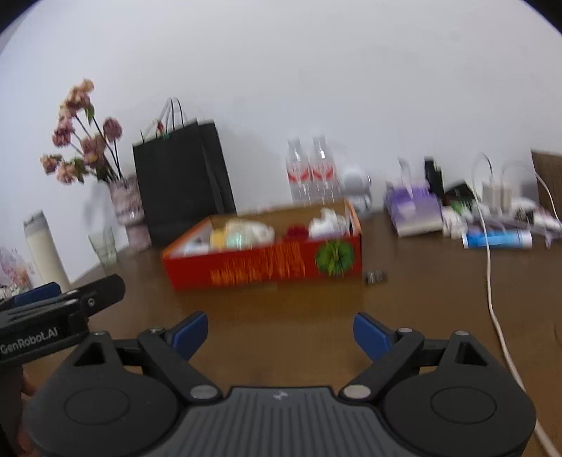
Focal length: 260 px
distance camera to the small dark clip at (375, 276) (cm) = 37
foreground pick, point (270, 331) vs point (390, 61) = point (270, 331)
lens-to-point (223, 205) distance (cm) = 71
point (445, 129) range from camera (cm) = 58
